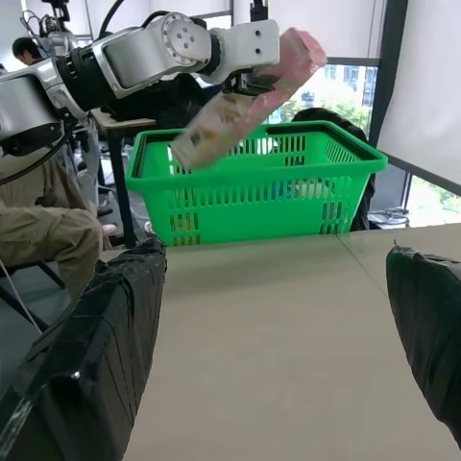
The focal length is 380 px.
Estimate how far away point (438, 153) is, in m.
0.975
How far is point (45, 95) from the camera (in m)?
0.355
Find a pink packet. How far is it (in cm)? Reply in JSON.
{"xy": [229, 117], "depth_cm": 50.8}
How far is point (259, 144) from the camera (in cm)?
78.7
